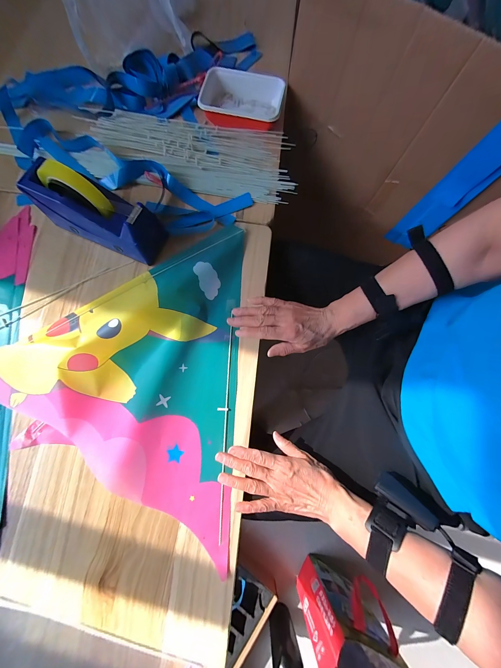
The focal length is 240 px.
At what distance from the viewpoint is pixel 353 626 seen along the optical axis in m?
0.556

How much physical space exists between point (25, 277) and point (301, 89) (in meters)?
0.665

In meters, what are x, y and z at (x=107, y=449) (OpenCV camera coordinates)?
(-0.213, 0.172, 0.360)

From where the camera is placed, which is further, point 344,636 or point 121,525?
point 344,636

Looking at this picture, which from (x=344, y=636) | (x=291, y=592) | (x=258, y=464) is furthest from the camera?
(x=291, y=592)

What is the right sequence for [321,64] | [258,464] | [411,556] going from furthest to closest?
1. [321,64]
2. [258,464]
3. [411,556]

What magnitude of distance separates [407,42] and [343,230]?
0.355m

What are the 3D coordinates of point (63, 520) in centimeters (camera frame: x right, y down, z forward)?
(-27.7, 27.6, 35.7)

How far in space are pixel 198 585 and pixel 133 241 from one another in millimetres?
521

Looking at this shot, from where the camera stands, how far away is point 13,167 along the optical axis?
0.483 metres

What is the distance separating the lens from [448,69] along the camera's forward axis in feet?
1.227

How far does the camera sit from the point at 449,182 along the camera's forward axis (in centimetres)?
48.3

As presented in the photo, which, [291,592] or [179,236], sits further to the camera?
[291,592]

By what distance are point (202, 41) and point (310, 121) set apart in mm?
329

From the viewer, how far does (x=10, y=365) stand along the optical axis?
374mm

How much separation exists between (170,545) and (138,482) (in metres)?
0.104

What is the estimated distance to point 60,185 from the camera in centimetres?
35.9

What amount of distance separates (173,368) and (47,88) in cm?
69.9

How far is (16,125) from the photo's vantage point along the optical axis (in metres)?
0.515

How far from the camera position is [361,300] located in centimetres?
35.2

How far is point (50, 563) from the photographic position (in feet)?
1.112

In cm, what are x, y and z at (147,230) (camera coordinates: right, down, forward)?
(-16.9, -17.0, 39.7)

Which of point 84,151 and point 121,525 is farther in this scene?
point 84,151
